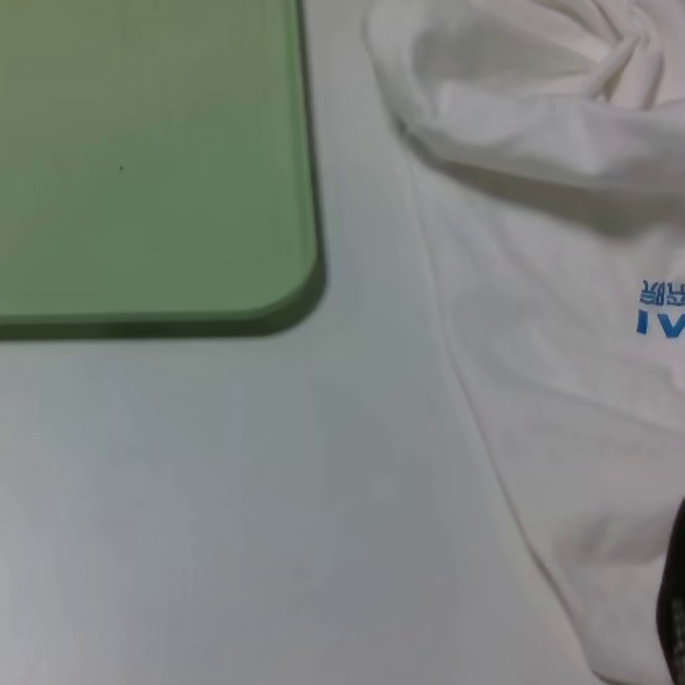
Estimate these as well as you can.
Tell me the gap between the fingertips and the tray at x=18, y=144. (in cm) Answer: approx. 36.0 cm
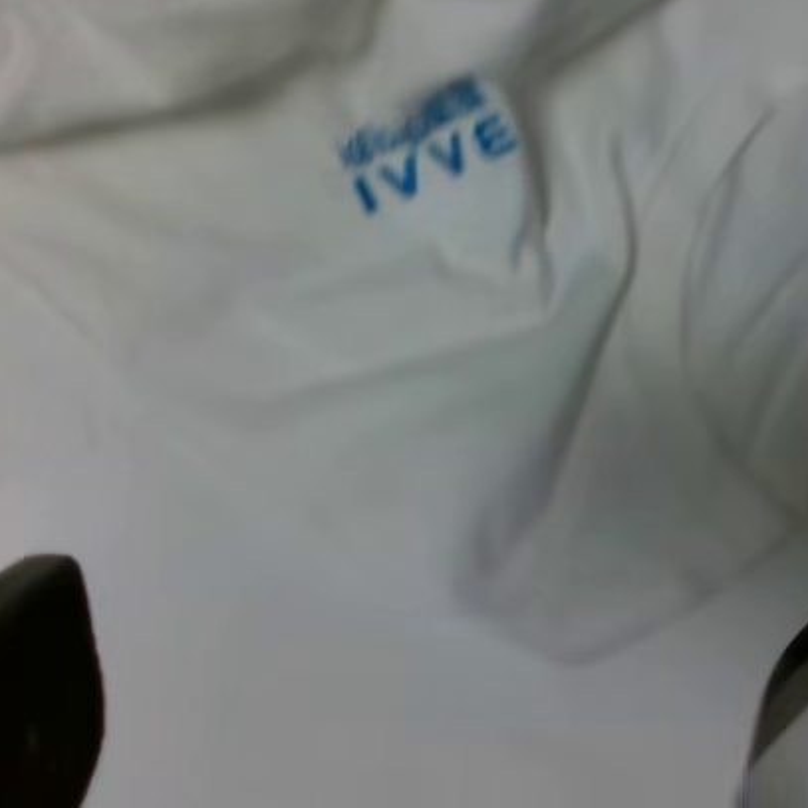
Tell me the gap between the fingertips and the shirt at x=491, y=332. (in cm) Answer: approx. 22.3 cm
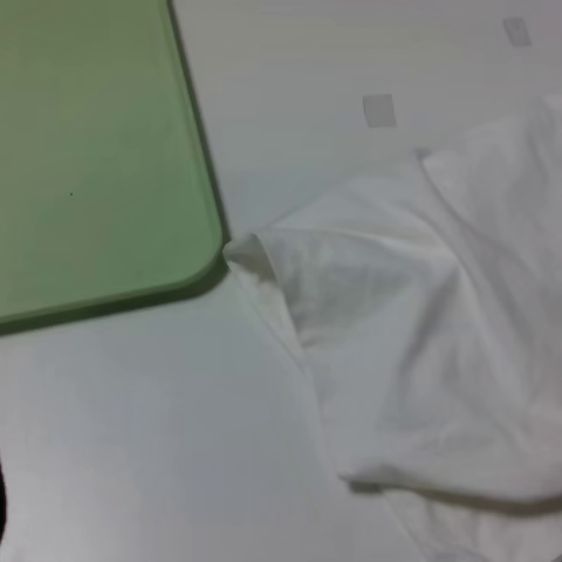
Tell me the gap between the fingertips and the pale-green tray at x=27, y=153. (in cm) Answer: approx. 38.1 cm
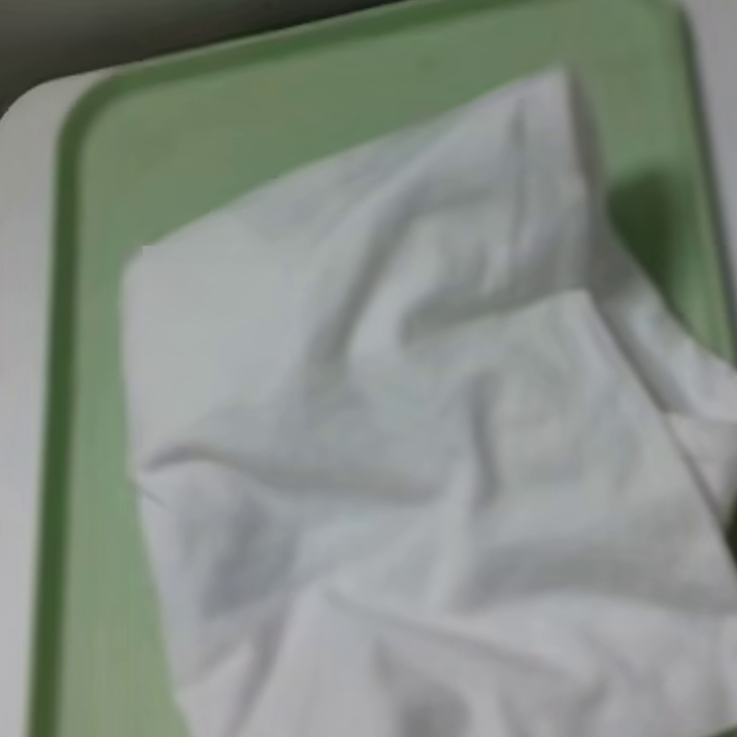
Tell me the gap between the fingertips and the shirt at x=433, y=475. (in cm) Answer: approx. 28.1 cm
